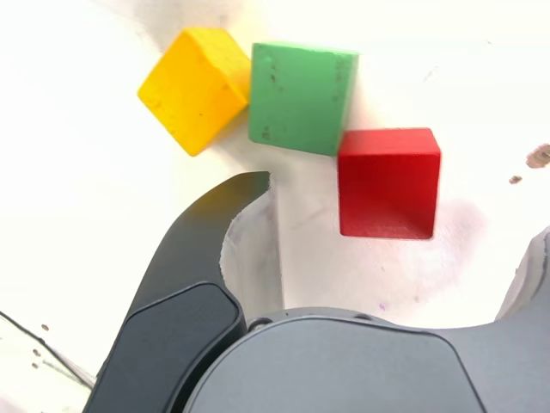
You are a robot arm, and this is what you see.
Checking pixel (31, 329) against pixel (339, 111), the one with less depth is pixel (339, 111).
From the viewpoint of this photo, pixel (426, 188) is 13.5 cm away.
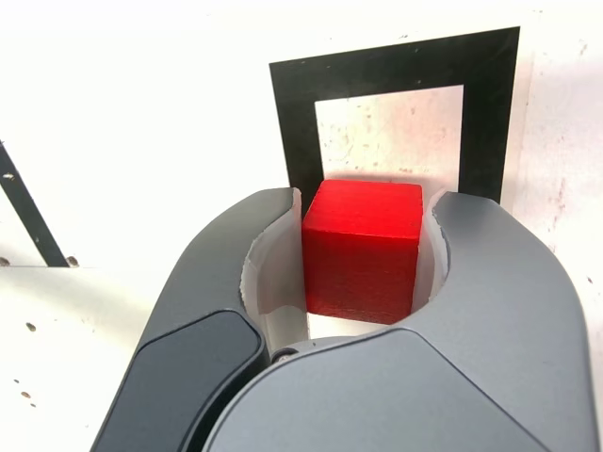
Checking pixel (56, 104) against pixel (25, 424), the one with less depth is pixel (56, 104).
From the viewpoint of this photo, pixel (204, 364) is 6.5 cm away.
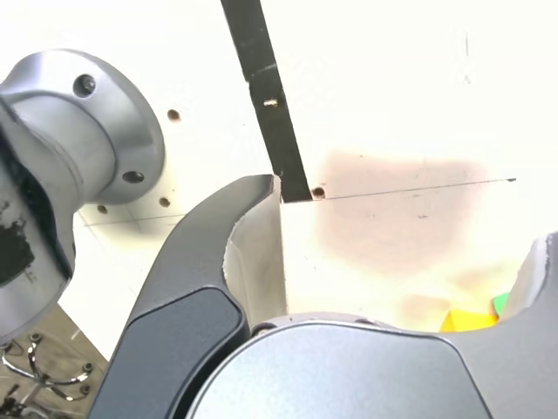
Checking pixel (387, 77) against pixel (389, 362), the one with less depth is pixel (389, 362).
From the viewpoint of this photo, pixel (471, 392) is 4.9 cm away.
